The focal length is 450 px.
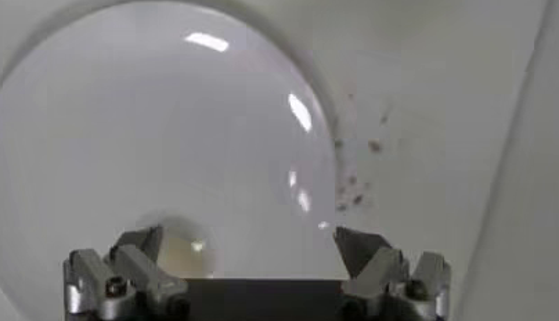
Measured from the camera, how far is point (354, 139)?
46.7cm

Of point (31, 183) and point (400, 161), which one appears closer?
point (31, 183)

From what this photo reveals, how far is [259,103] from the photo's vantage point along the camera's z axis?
0.418m

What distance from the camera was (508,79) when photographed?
515 millimetres

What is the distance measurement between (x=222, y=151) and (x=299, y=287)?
0.268 metres

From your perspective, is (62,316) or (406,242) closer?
(62,316)

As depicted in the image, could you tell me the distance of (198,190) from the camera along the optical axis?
0.418 m

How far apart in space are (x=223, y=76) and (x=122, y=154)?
4.50 inches

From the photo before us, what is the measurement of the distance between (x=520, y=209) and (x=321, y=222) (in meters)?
0.219

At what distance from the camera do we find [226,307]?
15.3 centimetres

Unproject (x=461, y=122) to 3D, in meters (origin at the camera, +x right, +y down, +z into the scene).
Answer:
(0.192, -0.042, 0.503)

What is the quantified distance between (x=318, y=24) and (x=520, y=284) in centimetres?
32.2

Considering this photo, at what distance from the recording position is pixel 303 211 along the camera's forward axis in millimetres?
439

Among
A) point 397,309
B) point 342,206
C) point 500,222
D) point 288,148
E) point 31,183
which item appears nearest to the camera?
point 397,309

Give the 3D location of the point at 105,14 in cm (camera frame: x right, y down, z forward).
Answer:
(-14.4, -12.1, 35.5)

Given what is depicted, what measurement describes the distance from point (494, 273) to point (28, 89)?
0.491 metres

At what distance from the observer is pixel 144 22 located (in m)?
0.370

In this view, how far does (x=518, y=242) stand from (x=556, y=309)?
0.071 metres

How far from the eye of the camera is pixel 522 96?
524 millimetres

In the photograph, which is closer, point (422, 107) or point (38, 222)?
point (38, 222)

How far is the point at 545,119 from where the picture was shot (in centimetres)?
50.1

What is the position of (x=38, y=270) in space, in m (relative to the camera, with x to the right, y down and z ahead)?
(-0.203, 0.093, 0.366)

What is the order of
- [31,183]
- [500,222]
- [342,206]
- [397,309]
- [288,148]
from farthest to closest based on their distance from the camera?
1. [500,222]
2. [342,206]
3. [288,148]
4. [31,183]
5. [397,309]
